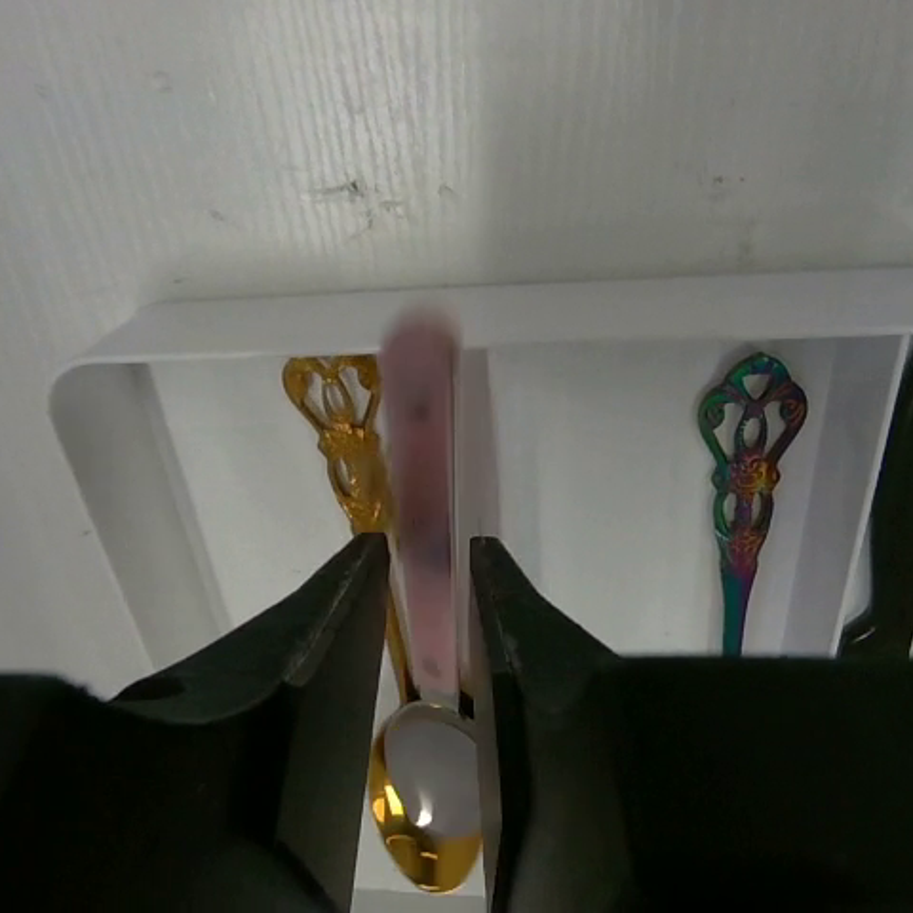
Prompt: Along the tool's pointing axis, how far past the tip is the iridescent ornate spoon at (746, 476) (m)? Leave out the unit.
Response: 0.039

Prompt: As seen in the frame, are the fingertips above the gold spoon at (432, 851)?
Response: yes

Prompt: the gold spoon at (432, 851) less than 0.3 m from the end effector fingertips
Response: yes

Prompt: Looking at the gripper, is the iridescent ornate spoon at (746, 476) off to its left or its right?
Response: right

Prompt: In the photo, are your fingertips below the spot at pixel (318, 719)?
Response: no

